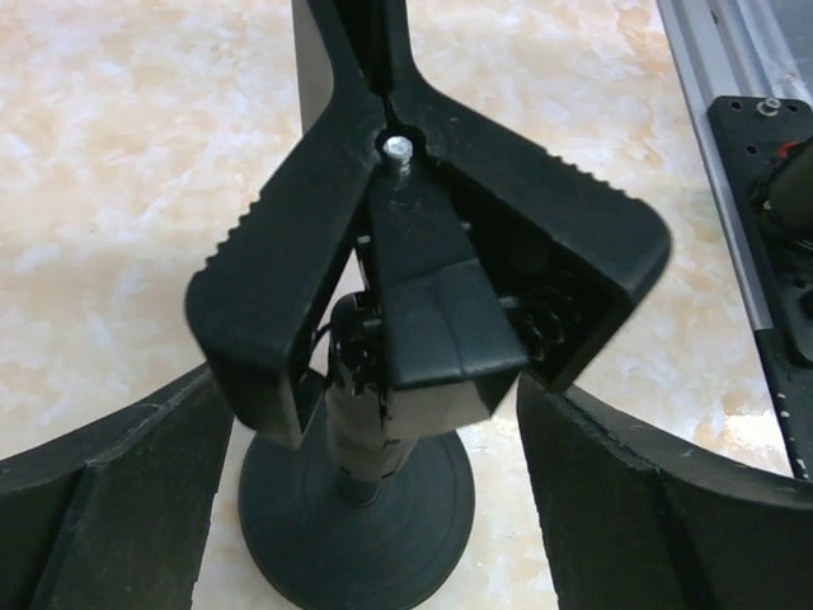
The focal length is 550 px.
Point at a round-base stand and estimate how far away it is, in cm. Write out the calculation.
Pixel: (344, 555)
Endpoints: (239, 507), (474, 507)
Size in the image = 474 - 239 = 235 px
Physical size: about 10.8 cm
Depth = focal length * physical size / size in the image = 550 * 10.8 / 235 = 25.3 cm
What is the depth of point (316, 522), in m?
0.243
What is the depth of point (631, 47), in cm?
41.5
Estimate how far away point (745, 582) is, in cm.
5.8
